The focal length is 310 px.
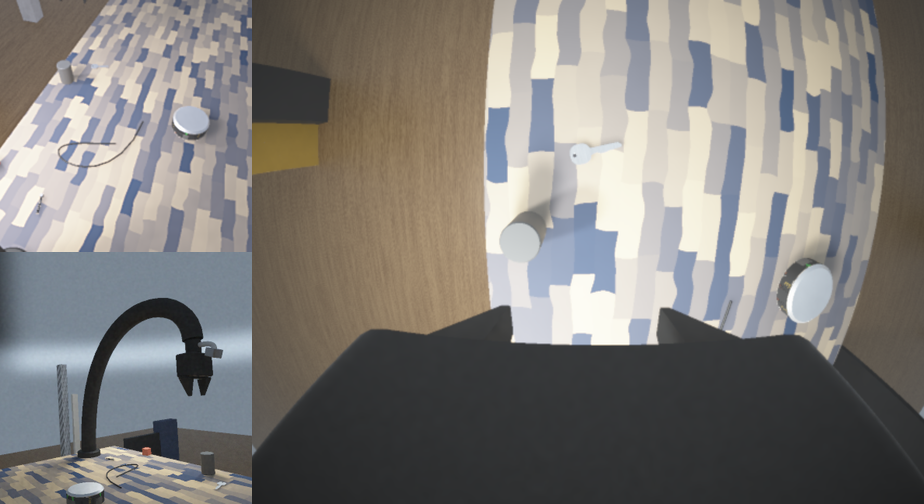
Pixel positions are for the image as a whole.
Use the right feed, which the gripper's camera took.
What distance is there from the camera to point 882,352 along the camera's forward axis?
145.5cm

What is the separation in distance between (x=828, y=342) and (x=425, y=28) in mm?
1504

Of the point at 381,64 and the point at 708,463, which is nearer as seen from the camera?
the point at 708,463

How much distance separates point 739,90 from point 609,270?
256 mm

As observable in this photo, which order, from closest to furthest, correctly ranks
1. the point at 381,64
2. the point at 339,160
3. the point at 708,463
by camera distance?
the point at 708,463, the point at 381,64, the point at 339,160

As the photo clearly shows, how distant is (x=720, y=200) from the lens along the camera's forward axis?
0.324 metres

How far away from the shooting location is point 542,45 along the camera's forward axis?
0.269 meters

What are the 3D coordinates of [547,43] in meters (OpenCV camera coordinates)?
(-0.041, -0.215, 0.268)

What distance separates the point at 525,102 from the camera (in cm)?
28.6

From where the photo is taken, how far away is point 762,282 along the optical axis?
357 mm

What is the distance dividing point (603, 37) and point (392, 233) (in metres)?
1.156

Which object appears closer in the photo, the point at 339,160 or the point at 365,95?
the point at 365,95

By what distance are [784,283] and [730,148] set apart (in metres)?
0.185

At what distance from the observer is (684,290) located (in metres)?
0.354

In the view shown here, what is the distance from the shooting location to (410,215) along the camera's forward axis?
3.498 feet

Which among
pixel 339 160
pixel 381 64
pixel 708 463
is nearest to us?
pixel 708 463

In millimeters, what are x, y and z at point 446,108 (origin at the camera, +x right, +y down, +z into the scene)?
(-511, -517, 958)

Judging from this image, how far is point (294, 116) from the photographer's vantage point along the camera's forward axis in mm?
712

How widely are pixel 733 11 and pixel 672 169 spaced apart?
8.53 inches

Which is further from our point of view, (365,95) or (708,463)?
(365,95)

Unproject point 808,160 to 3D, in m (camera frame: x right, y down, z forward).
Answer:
(0.280, -0.115, 0.312)

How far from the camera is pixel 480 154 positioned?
101.6cm

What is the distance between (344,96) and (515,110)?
48.41 inches
